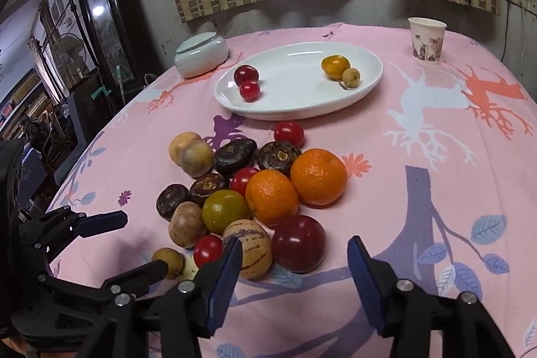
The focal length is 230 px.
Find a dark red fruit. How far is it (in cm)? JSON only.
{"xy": [299, 238], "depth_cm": 14.5}
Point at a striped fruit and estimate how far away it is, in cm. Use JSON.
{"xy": [256, 243], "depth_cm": 14.5}
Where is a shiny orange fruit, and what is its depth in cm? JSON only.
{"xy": [318, 174], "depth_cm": 17.3}
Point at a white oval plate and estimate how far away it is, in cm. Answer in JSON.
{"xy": [295, 86], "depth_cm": 32.9}
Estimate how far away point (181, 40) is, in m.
1.118
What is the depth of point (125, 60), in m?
1.037
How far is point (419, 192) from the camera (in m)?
0.183
